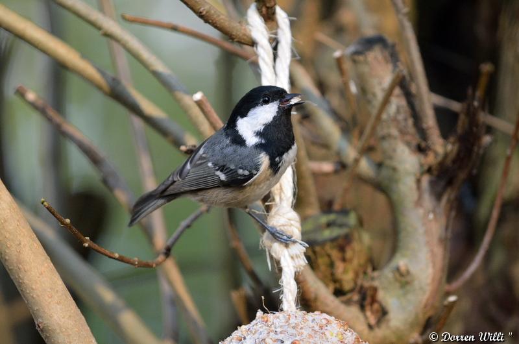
[request] Along whichever side is longest, how long is the coal tit located at <236, 158>? I need it in centimetres.
[reply] 11.0 cm.
[request] Tell me the distance from the viewpoint to the white rope located at <286, 182>. I need it in centimetres.
[reply] Looks like 38.2 cm.
[request] What is the Euclidean distance between the coal tit located at <236, 158> and the white rope located at <286, 182>? I need it in centimetres.
[reply] Somewhere around 6.2 cm.
